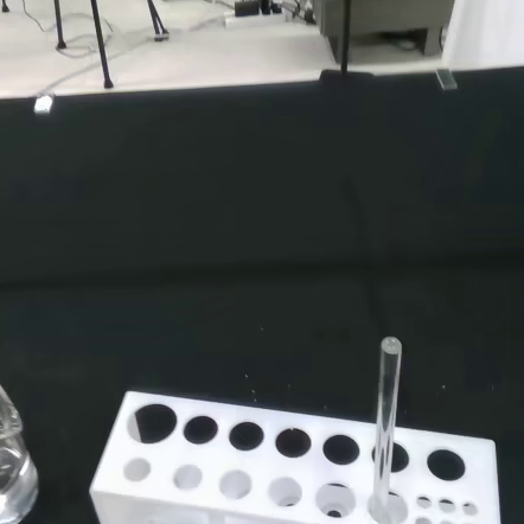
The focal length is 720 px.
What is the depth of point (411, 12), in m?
2.297
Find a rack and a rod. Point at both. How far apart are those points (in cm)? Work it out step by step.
Rack: pixel (298, 473), depth ~ 41.8 cm
Rod: pixel (385, 421), depth ~ 31.7 cm
Difference in the image plane ~ 6.0 cm
Depth difference = 41.8 - 31.7 = 10.1 cm
Total distance = sqrt(difference in the image plane**2 + depth difference**2) = sqrt(6.0**2 + 10.1**2) = 11.7 cm
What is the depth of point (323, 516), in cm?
39.8
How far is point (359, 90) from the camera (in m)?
0.893
